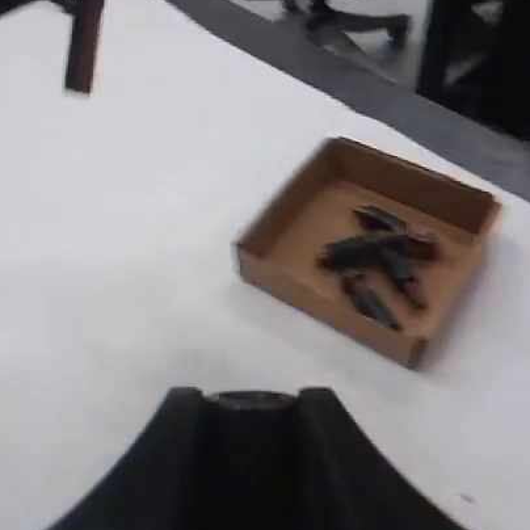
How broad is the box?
16.3 centimeters
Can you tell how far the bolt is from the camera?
25.4 centimeters
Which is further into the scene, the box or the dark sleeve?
The box
